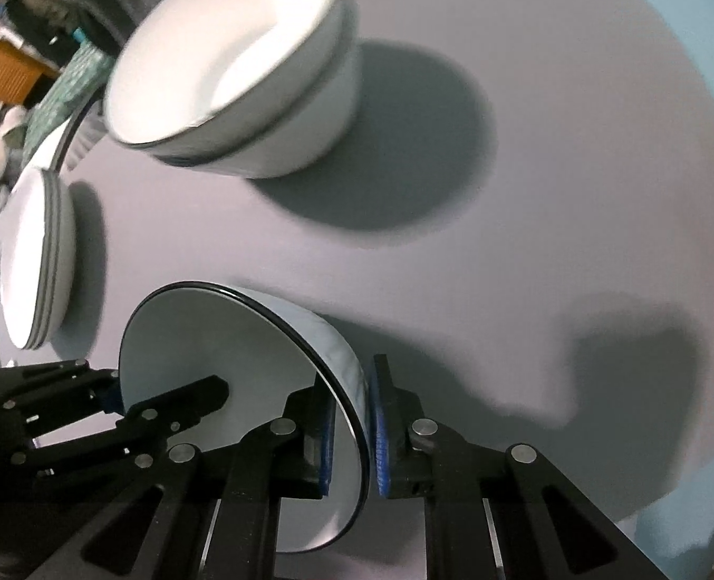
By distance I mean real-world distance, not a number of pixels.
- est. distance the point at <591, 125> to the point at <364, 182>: 5.2 inches
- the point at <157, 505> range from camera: 2.0 inches
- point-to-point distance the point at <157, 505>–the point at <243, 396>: 4.0 inches
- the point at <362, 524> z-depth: 6.0 inches
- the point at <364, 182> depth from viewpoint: 6.1 inches
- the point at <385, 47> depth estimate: 6.0 inches
